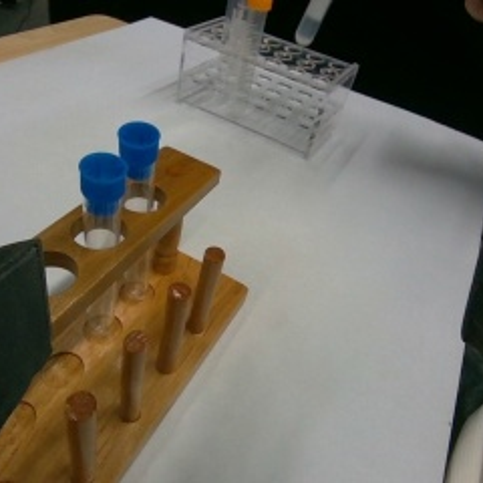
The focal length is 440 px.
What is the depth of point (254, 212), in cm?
34.4
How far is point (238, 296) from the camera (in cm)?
25.9
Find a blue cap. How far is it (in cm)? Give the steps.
Pixel: (139, 135)
Endpoints: (138, 121), (138, 180)
Apparent size = 180 - 121 = 59 px
Real size ~ 2.3 cm
Distance from the camera = focal length * real size / apparent size = 440 * 2.3 / 59 = 17.2 cm
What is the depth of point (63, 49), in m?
0.52
